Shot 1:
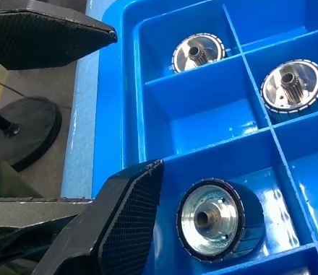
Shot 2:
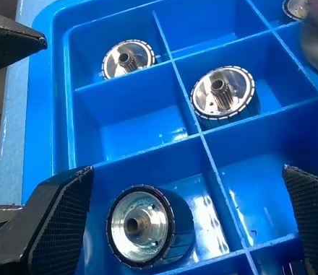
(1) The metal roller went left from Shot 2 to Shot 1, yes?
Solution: no
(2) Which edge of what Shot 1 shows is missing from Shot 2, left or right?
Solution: left
